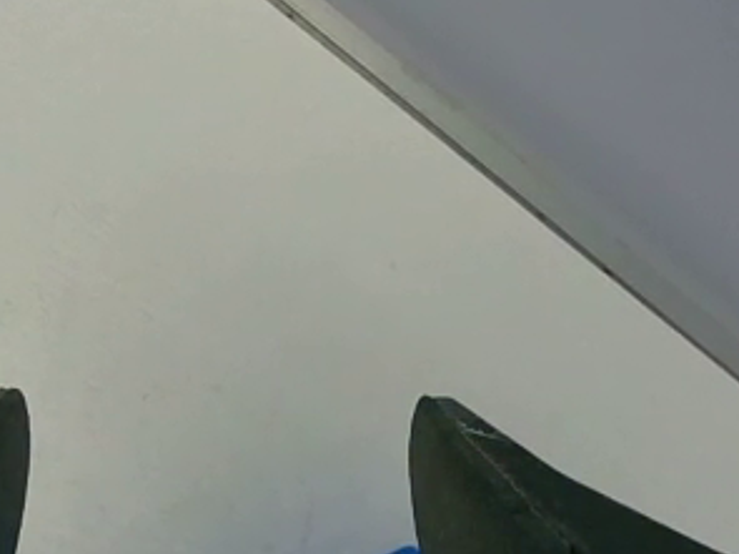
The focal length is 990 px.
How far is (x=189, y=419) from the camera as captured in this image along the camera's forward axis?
1.651 ft

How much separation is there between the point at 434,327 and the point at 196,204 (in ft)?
0.508

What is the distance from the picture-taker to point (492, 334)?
597mm

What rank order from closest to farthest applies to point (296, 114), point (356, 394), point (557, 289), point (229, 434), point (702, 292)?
point (229, 434) → point (356, 394) → point (296, 114) → point (557, 289) → point (702, 292)

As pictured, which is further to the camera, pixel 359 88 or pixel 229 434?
pixel 359 88

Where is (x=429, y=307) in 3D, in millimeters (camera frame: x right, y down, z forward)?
(34, 17, 585)

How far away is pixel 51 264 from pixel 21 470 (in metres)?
0.375

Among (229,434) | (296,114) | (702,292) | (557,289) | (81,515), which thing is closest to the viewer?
(81,515)

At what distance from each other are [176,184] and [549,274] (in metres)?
0.239

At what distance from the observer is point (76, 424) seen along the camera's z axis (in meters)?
0.477

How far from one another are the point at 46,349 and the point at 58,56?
16.8cm

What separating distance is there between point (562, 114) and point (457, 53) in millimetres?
75

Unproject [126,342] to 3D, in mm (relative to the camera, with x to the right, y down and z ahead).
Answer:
(-126, 34, 501)

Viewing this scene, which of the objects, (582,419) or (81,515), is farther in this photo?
(582,419)

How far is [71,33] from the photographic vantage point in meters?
0.539

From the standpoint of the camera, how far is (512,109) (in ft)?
2.117

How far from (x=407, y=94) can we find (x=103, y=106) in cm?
20.1

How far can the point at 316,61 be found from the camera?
604 mm

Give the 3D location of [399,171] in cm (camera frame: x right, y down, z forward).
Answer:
(1.7, -6.3, 60.5)

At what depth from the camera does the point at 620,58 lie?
1.897ft

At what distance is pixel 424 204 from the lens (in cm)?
60.5

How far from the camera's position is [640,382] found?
632mm

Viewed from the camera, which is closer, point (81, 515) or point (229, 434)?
point (81, 515)
